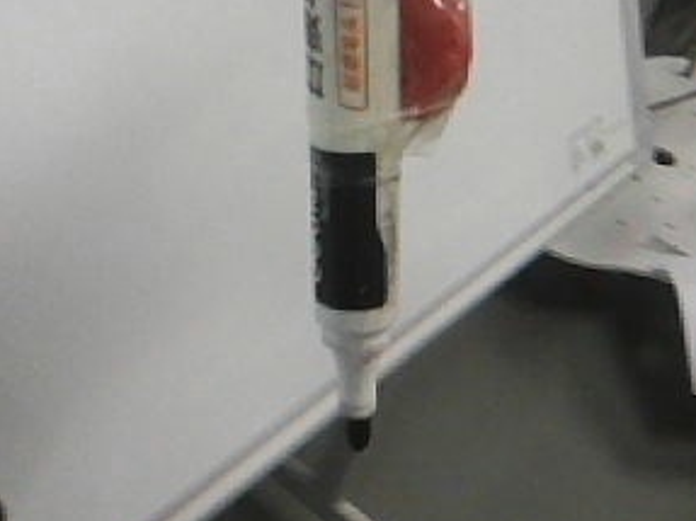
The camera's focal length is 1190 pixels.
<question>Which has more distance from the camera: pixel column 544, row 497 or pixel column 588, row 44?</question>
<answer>Looks like pixel column 544, row 497.</answer>
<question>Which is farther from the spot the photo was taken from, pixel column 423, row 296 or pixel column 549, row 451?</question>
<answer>The more distant is pixel column 549, row 451.</answer>
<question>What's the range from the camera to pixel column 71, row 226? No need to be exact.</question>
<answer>Roughly 0.47 m.</answer>
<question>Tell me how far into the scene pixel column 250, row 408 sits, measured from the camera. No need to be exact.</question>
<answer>About 0.55 m.</answer>
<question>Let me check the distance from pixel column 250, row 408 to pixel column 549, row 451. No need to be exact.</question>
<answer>I'd say 1.15 m.</answer>
